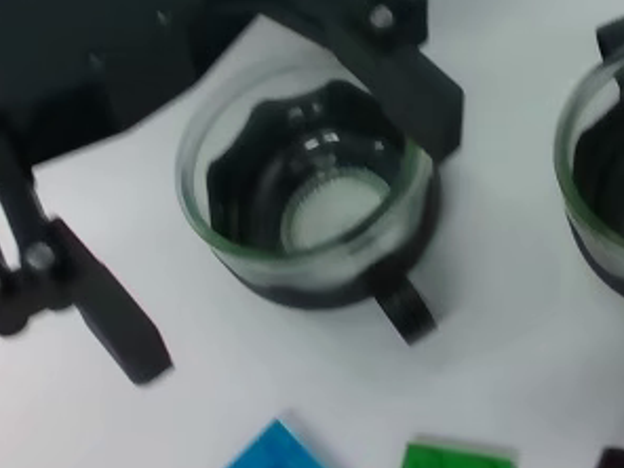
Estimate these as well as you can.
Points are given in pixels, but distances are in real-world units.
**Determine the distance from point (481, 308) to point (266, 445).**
about 7.5 centimeters

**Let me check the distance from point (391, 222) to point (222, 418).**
about 8.3 centimeters

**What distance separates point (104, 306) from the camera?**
about 24.7 centimeters

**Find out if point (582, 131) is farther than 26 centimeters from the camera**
yep

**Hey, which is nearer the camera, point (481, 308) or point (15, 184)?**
point (15, 184)

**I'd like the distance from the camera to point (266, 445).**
about 37.6 centimeters

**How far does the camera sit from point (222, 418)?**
about 39.5 centimeters

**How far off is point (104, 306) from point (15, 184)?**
about 2.9 centimeters

